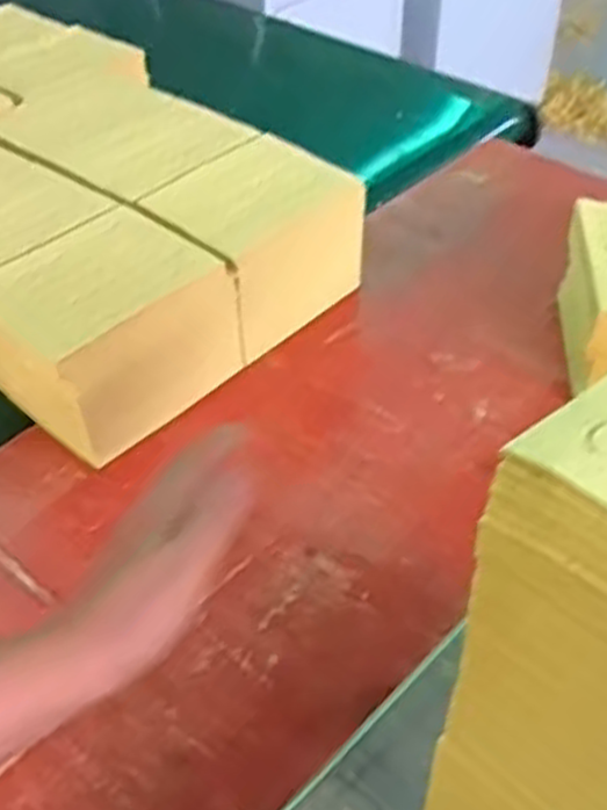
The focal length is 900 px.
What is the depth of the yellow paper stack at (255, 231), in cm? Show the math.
Endpoints: (137, 204), (359, 283)
True size ≈ 21.3 cm
Apparent size = √((359 - 137)² + (283 - 204)²) = 236 px
Depth = focal length · true size / apparent size = 900 · 21.3 / 236 = 81.2 cm
